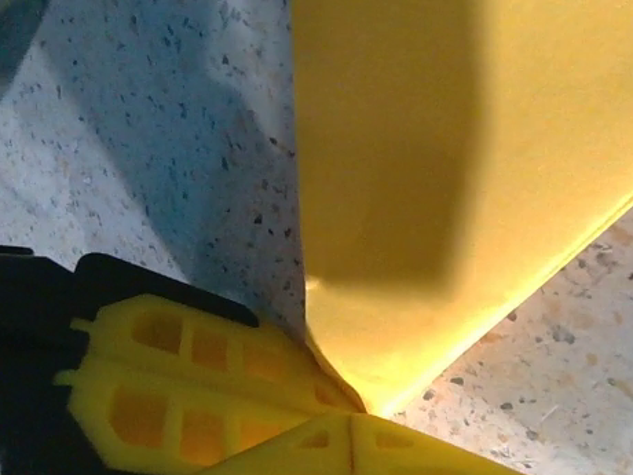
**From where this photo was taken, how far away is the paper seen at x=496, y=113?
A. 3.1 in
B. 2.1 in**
A.

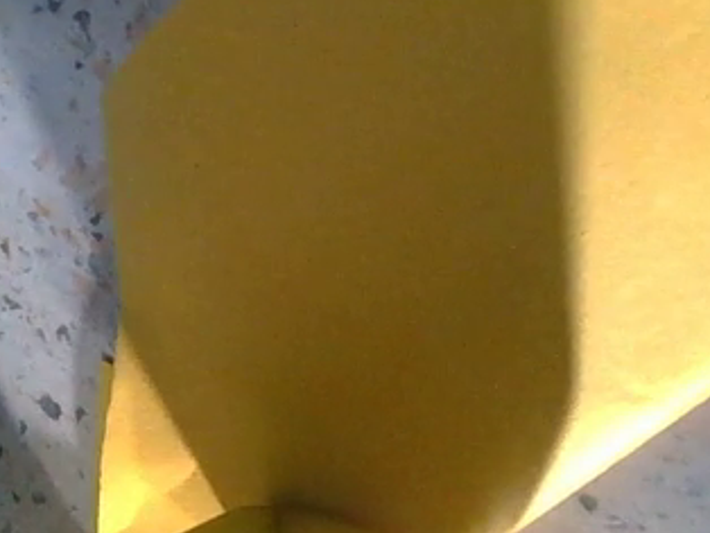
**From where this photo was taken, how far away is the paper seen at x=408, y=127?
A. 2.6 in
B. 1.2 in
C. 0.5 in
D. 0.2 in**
A.

